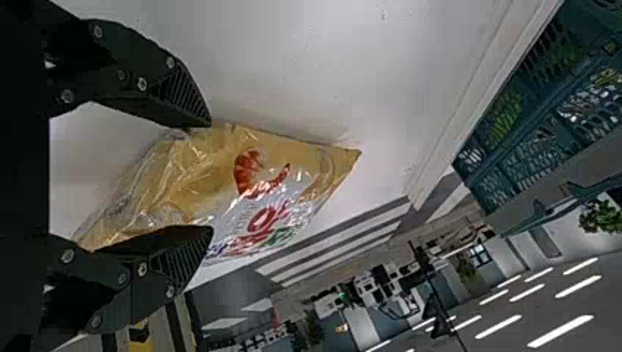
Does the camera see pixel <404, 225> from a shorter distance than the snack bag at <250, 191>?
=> nope
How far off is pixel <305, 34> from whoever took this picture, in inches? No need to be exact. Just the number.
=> 8
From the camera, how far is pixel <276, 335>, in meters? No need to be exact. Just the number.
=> 12.95
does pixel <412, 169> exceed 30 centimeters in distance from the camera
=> yep
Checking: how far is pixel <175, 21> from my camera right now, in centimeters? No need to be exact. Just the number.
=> 17
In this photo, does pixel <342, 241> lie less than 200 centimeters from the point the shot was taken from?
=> nope
